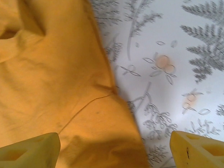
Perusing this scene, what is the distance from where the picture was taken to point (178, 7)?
0.128m

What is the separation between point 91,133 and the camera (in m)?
0.153

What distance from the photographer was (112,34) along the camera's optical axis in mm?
144

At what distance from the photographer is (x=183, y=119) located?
0.134m

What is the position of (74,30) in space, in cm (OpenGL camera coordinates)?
(-4.0, 5.7, -14.8)

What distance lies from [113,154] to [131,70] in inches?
3.55

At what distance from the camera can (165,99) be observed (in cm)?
13.7

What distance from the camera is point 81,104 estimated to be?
15.5 centimetres

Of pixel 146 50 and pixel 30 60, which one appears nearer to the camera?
pixel 146 50

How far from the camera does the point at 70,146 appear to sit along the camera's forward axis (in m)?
0.158

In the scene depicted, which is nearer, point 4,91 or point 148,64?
point 148,64

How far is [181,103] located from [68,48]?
128 mm

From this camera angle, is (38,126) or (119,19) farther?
(38,126)

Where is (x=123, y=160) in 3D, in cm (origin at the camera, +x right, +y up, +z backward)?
(1.2, -7.9, -14.4)

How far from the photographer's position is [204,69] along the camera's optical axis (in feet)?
0.417

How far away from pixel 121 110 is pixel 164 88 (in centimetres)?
4.8

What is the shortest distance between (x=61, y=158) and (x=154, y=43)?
161mm

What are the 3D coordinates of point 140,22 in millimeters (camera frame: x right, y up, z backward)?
(28, 60, -137)

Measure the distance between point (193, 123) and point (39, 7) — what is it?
0.655ft

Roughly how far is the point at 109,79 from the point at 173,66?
6.4 centimetres

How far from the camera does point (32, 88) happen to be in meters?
0.165
